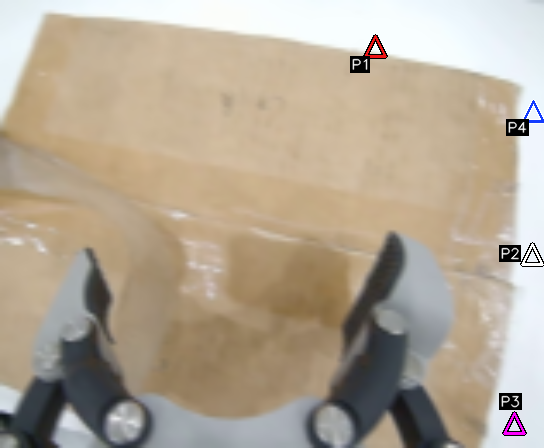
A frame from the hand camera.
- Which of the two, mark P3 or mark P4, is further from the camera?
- mark P4
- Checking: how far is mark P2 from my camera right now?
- 32.5 centimeters
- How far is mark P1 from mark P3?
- 45.2 centimeters
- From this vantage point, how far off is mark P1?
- 35.4 centimeters
